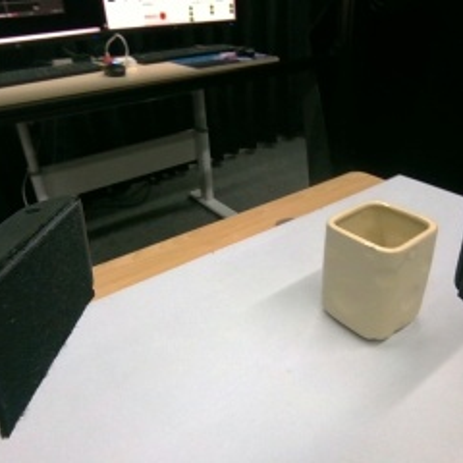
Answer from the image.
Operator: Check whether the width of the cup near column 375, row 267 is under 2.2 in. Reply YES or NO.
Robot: NO
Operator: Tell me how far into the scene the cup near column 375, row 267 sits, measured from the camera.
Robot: I'd estimate 36 cm.
